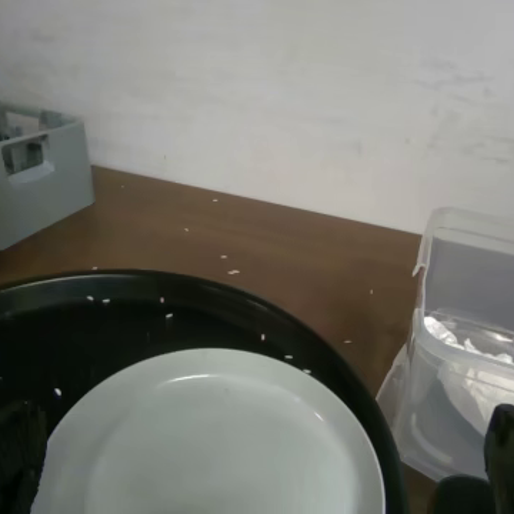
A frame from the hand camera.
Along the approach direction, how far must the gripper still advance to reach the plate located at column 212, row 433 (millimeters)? 146 millimeters or so.
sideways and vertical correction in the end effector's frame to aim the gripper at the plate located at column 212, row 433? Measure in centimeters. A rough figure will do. Go 3 centimeters left and 15 centimeters down.
